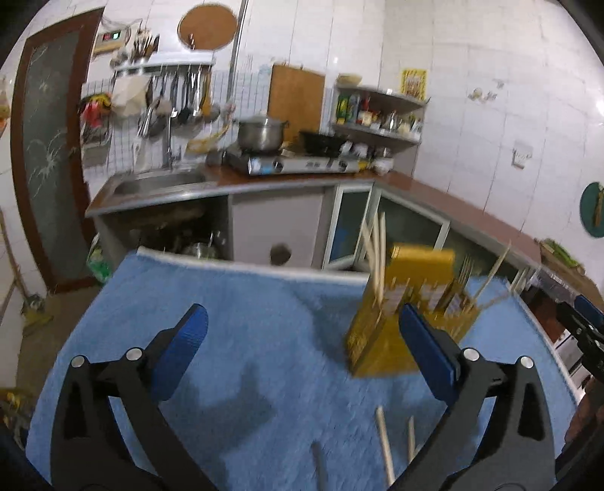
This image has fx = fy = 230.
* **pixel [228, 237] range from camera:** 1.030 meters
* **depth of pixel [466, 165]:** 1.304 meters
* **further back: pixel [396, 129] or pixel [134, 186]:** Pixel [396, 129]
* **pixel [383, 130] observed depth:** 1.495 meters
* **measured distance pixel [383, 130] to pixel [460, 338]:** 1.608 meters
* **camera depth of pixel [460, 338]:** 0.250 meters
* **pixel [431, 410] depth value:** 0.222 meters
